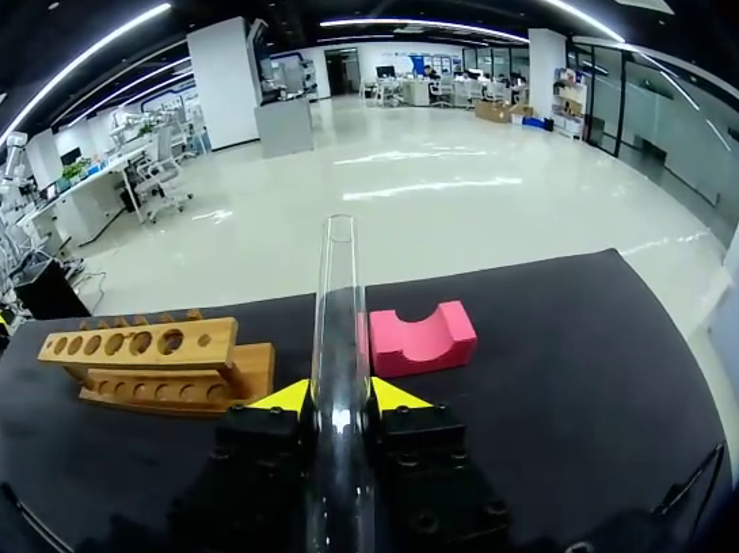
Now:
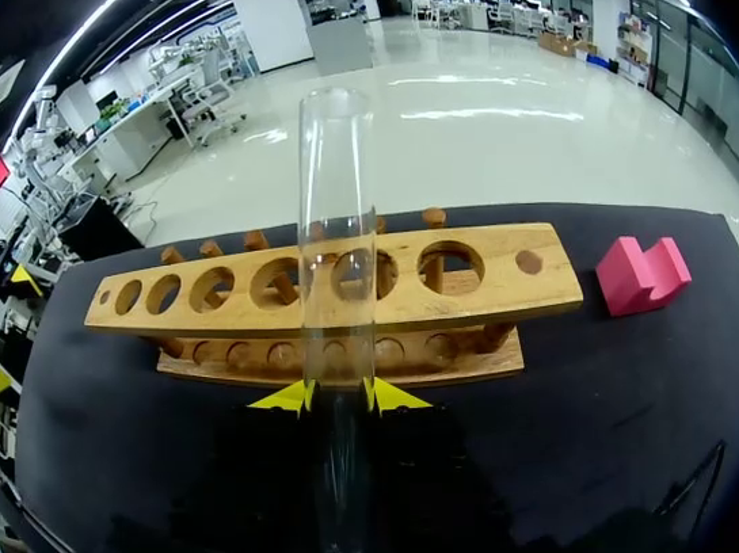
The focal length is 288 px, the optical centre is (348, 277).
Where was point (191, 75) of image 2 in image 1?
[148, 147]
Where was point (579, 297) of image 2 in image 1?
[224, 357]
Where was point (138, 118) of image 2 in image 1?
[96, 185]
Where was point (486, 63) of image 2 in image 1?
[422, 138]
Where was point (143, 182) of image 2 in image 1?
[94, 250]
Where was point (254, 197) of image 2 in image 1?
[193, 278]
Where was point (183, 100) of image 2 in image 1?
[137, 173]
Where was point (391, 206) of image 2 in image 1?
[315, 289]
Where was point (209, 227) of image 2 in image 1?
[152, 302]
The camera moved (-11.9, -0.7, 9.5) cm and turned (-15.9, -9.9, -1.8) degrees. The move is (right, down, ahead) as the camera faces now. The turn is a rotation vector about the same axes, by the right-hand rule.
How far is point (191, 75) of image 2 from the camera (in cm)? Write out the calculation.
In image 1: (148, 147)
Lens distortion: too large to triangulate
Depth by eye ≈ 226.7 cm
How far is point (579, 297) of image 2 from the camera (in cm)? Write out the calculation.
In image 1: (224, 357)
Lens distortion: too large to triangulate
Depth by eye ≈ 7.1 cm
